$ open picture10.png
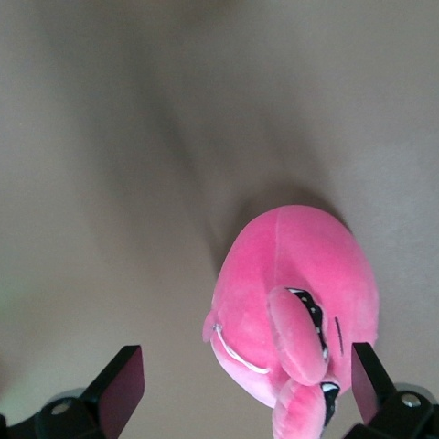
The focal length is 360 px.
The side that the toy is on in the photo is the right.
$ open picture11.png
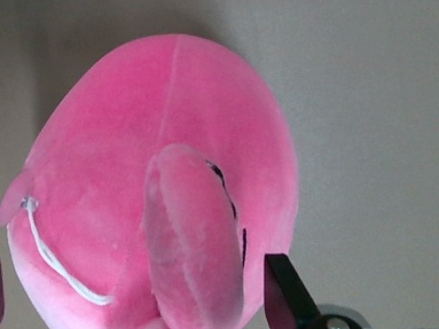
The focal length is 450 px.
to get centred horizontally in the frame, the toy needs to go right.
